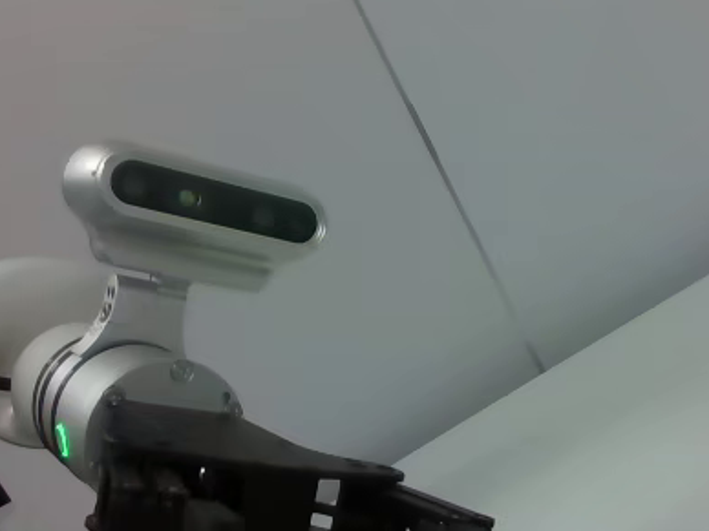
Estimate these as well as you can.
What depth does the camera see the spot at (433, 110) at (centimeters)?
87.1
How far is the spot at (450, 406) from me, looking through this camera (centimeters)?
89.9
Estimate the camera's range to the spot at (439, 396). Answer in centimeters.
89.7
Could you estimate how far the spot at (468, 88) is from the camera (centimeters)?
87.3
what is distance between the spot at (454, 219) and the spot at (468, 88)
Answer in centimeters.
10.4
Give an estimate of the distance between the spot at (450, 406) and the spot at (439, 396). Answer in centimeters.
1.2
